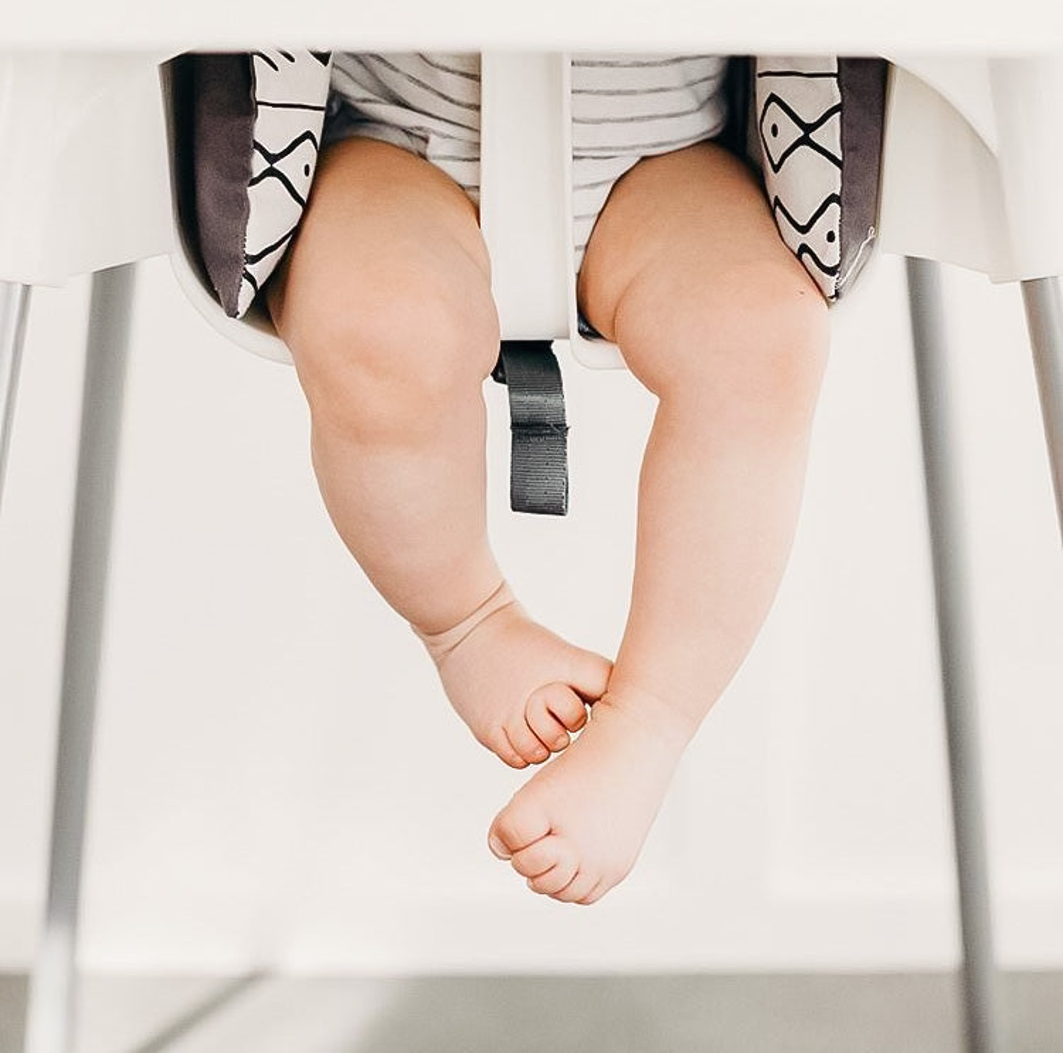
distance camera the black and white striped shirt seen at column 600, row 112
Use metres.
About 0.963 m.
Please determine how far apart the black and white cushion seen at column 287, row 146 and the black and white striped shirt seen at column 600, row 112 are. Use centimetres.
About 14.4 cm.
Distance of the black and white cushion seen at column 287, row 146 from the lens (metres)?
About 0.917 m.
